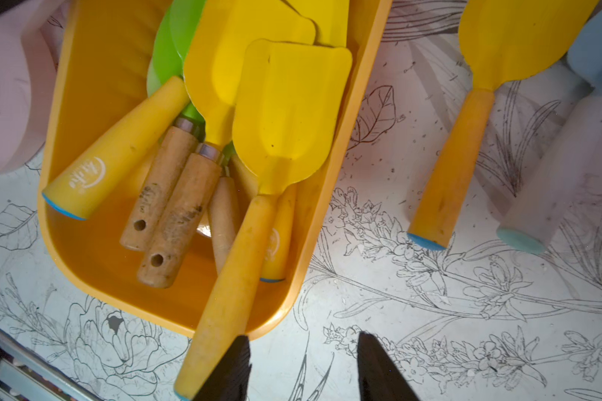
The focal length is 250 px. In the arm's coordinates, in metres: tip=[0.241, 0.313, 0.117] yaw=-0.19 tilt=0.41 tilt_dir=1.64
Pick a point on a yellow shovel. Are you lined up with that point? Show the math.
Yellow shovel: at (522, 23)
Going straight down, the gripper lands at: (321, 264)
Gap right in the image ≈ 0.132 m
Gap up in the image ≈ 0.160 m
Image right, in the arm's axes = (cos(yaw), sin(yaw)) = (cos(-0.19), sin(-0.19)) = (0.982, -0.189)
Image up, in the arm's axes = (-sin(yaw), cos(yaw)) = (0.189, 0.982)
Move = gap right × image right + gap up × image up = 0.132 × (0.982, -0.189) + 0.160 × (0.189, 0.982) = (0.160, 0.132) m
Target = tip + move = (0.241, 0.313) + (0.160, 0.132) = (0.401, 0.445) m
Length of the move = √(0.160² + 0.132²) = 0.207 m
Lined up (within 0.02 m)? 0.207 ≥ 0.02, so no
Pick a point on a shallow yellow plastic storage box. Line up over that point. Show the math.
Shallow yellow plastic storage box: at (116, 14)
Going straight down, the gripper lands at: (321, 264)
Gap right in the image ≈ -0.126 m
Gap up in the image ≈ 0.157 m
Image right, in the arm's axes = (cos(yaw), sin(yaw)) = (cos(-0.19), sin(-0.19)) = (0.982, -0.189)
Image up, in the arm's axes = (-sin(yaw), cos(yaw)) = (0.189, 0.982)
Move = gap right × image right + gap up × image up = -0.126 × (0.982, -0.189) + 0.157 × (0.189, 0.982) = (-0.094, 0.178) m
Target = tip + move = (0.241, 0.313) + (-0.094, 0.178) = (0.147, 0.491) m
Length of the move = √((-0.094)² + 0.178²) = 0.201 m
Lined up before moving (within 0.02 m)? 0.201 ≥ 0.02, so no
